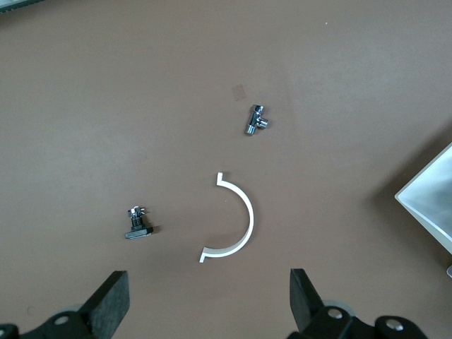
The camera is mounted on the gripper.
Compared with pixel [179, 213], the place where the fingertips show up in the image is lower.
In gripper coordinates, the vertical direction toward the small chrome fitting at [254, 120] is up.
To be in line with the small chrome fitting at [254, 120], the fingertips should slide 2.4 inches to the right.
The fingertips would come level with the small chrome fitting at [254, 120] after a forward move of 15.4 inches.
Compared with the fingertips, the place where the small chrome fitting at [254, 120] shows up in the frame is higher.
